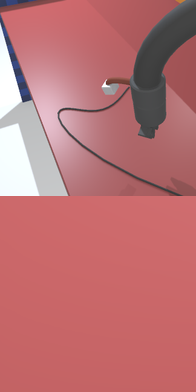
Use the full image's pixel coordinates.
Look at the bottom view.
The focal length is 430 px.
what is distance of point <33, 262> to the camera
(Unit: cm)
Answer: Its depth is about 21.0 centimeters.
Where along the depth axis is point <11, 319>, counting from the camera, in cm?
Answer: About 22.0 centimeters.
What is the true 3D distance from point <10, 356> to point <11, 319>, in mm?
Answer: They're about 22 millimeters apart.
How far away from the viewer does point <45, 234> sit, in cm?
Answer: Approximately 20.6 centimeters.
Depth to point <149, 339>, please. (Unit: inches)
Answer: I'd estimate 9.2 inches.
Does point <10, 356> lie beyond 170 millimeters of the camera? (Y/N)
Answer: Y.
